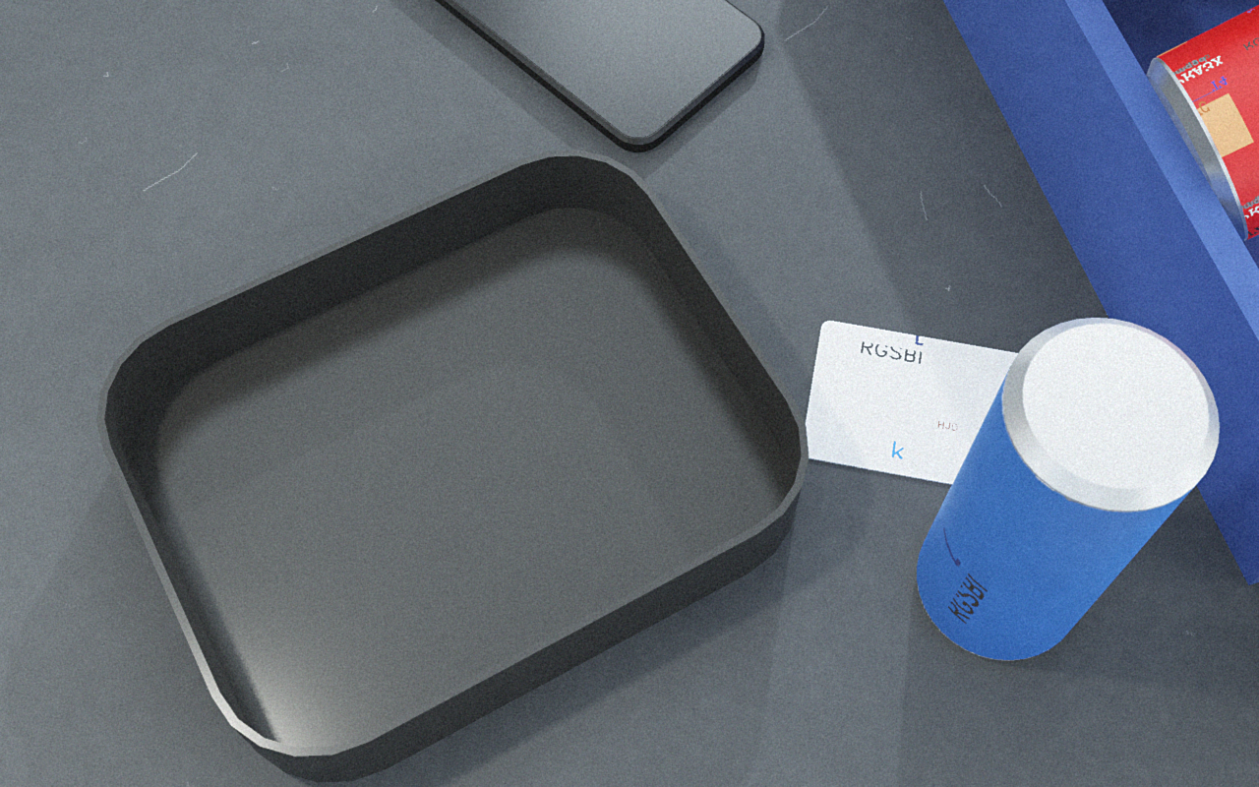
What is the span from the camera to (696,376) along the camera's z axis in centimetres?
51.7

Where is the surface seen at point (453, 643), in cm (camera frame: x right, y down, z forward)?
(-5.6, 7.9, 47.5)

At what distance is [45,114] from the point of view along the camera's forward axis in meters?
0.57

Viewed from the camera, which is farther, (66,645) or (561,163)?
(561,163)

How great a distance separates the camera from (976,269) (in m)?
0.54

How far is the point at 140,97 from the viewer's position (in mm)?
575

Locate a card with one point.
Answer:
(899, 400)

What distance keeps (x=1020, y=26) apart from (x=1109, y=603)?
207mm

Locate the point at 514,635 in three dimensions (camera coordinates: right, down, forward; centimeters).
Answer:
(-3.6, 7.7, 47.6)

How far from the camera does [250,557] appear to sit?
488mm

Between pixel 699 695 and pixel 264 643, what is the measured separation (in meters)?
0.14

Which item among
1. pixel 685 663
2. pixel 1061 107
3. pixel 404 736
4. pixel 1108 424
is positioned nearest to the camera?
pixel 1108 424

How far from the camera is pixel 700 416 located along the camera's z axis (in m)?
0.51

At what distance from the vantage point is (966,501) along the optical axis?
0.41 m

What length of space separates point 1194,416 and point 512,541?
0.723 feet

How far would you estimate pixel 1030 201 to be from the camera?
1.815 ft

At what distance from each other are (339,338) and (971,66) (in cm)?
26.4

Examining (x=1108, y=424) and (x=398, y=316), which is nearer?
(x=1108, y=424)
